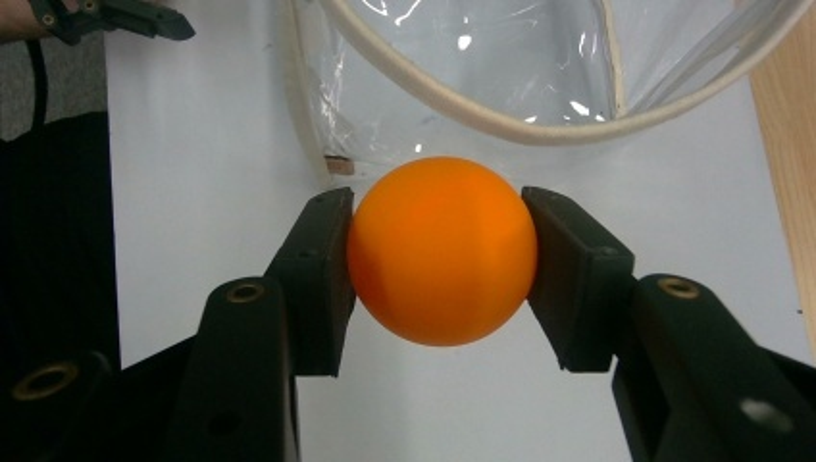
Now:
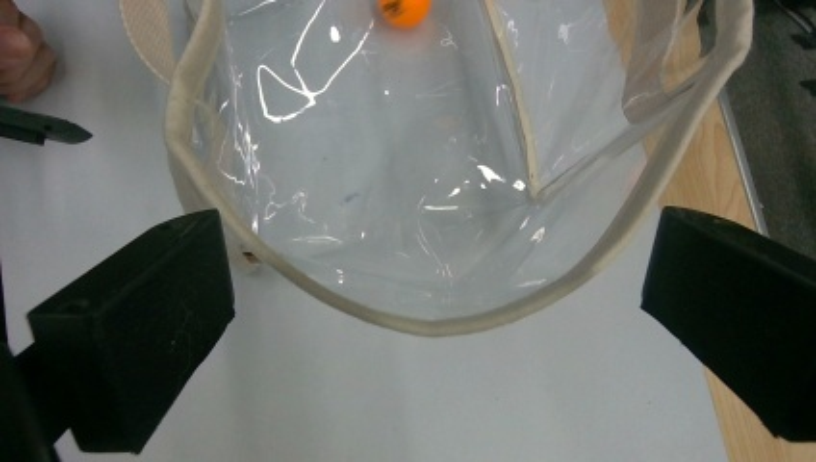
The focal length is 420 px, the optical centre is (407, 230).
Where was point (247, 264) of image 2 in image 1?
[325, 172]
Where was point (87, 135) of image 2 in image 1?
[191, 32]
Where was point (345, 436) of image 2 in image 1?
[407, 349]
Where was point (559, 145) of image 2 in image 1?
[649, 76]
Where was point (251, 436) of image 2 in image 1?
hidden
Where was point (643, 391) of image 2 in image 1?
hidden
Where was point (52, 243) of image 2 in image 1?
[155, 148]
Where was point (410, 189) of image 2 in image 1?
hidden
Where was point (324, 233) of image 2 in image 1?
[398, 154]
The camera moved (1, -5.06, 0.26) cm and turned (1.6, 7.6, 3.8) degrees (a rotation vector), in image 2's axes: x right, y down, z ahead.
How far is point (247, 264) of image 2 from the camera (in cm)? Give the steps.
In image 1: (325, 172)
Lens distortion: small
With the camera's turn undone = (325, 172) rotated by (-1.6, -7.6, -3.8) degrees = (262, 190)
Disparity in y = 190 - 264 = -74 px
Pixels from centre = 190 - 230 = -40 px
Depth = (focal length * move down - pixels from centre * move ahead) / disparity = (420 * (-5.06) - (-40) * 0.26) / (-74) = (-2125.2 - (-10.4)) / (-74) = -2114.8 / (-74) = 28.6 cm
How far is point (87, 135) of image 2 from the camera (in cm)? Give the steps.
In image 1: (191, 32)
Lens distortion: small
With the camera's turn undone = (191, 32) rotated by (-1.6, -7.6, -3.8) degrees = (105, 48)
Disparity in y = 48 - 135 = -87 px
Pixels from centre = 48 - 230 = -182 px
Depth = (focal length * move down - pixels from centre * move ahead) / disparity = (420 * (-5.06) - (-182) * 0.26) / (-87) = (-2125.2 - (-47.32)) / (-87) = -2077.88 / (-87) = 23.9 cm
